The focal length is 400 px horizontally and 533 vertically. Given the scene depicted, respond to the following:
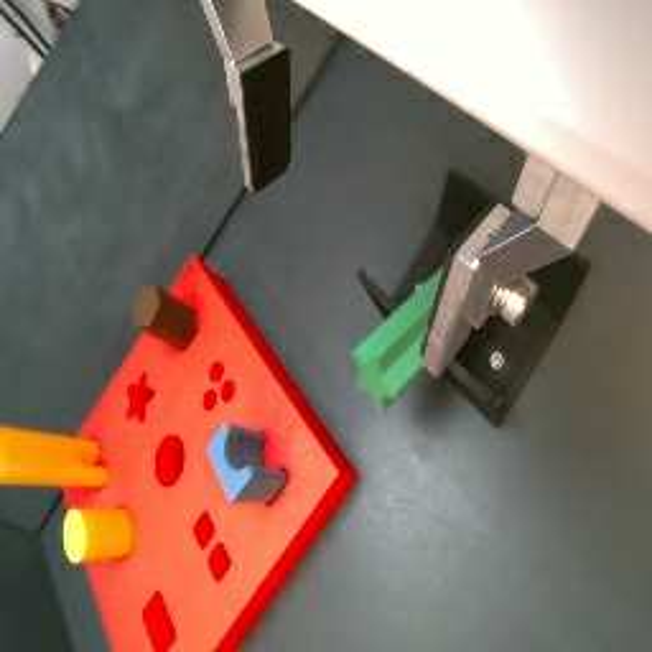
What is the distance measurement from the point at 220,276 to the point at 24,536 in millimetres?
332

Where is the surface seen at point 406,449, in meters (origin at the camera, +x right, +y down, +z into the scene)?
(0.073, 0.075, 0.332)

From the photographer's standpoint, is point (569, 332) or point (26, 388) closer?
point (569, 332)

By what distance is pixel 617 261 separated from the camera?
0.980ft

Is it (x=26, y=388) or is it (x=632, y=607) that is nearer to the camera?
(x=632, y=607)

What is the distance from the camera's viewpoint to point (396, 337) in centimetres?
24.2

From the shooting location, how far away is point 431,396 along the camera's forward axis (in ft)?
1.09

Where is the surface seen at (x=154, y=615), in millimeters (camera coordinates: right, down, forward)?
(-143, 187, 344)

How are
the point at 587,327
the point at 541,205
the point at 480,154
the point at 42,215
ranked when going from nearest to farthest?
the point at 541,205, the point at 587,327, the point at 480,154, the point at 42,215

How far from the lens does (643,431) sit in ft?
0.89

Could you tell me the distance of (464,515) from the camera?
0.995 feet

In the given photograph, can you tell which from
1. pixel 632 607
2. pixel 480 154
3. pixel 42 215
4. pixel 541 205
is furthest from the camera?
pixel 42 215

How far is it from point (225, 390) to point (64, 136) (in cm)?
26.7

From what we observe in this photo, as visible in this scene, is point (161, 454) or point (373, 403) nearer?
point (373, 403)

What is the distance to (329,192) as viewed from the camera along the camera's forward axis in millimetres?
419

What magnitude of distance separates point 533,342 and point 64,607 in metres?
0.52

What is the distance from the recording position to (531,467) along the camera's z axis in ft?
0.96

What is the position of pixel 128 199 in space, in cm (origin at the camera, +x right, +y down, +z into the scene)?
(-20.8, -10.6, 43.4)

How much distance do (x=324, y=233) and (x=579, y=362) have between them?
24.0cm

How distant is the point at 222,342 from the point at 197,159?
0.571ft

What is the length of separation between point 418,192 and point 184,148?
25.5 cm

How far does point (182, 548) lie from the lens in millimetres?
339

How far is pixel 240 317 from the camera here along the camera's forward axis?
39.2cm
